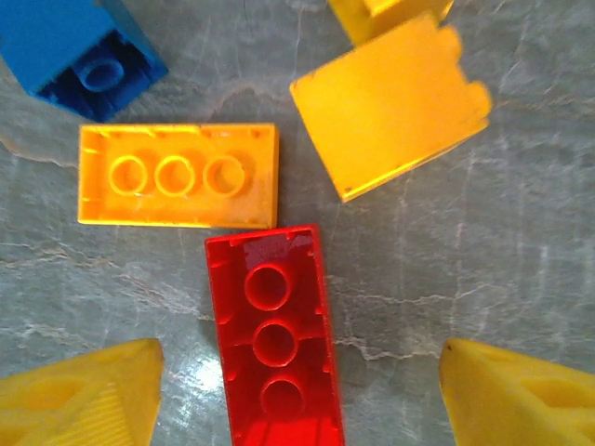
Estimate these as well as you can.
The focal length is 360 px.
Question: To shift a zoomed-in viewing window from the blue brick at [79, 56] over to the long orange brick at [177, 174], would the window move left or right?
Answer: right

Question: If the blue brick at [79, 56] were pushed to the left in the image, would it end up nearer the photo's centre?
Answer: no

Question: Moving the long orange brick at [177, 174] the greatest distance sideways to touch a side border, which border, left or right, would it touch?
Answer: right

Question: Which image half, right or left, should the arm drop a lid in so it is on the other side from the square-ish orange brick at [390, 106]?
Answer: left

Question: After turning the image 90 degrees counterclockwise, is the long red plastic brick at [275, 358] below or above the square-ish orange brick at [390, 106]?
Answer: below

